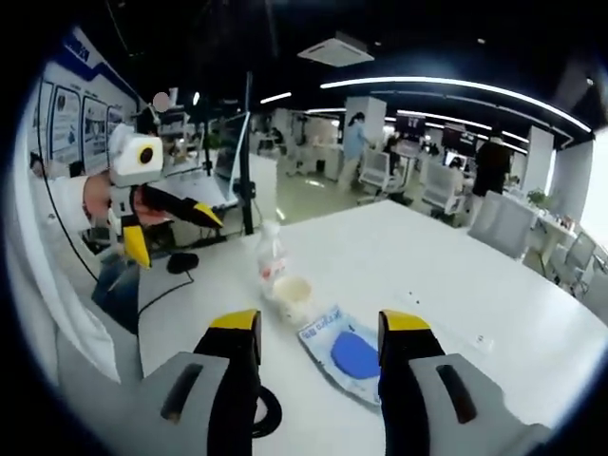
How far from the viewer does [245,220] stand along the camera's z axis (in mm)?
741

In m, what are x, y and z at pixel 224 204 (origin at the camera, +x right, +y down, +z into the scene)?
(-0.245, -0.045, 0.505)

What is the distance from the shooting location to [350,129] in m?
3.319

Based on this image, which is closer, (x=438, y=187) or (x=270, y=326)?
(x=270, y=326)

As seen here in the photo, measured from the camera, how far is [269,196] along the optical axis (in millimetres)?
2167

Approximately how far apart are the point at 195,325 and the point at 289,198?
299.0 centimetres

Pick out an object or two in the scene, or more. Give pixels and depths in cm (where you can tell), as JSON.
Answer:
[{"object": "blue packet", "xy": [346, 353], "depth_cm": 28.9}, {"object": "cable", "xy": [271, 413]}, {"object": "bottle", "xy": [271, 258], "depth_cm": 36.0}, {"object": "pale cup", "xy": [293, 297], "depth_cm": 34.5}]

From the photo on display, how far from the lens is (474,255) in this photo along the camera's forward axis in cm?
60.5

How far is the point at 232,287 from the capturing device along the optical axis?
0.432m

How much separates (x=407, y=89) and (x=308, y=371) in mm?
5916

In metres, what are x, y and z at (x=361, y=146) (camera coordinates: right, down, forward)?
(0.810, -1.306, 3.283)

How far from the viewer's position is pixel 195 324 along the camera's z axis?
31.5 cm

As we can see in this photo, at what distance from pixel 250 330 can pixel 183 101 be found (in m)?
4.923

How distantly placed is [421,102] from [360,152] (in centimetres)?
303.7

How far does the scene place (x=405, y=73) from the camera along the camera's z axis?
310.4cm

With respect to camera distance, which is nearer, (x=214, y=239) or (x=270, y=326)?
(x=270, y=326)

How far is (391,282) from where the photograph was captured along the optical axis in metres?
0.482

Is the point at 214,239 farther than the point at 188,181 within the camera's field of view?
Yes
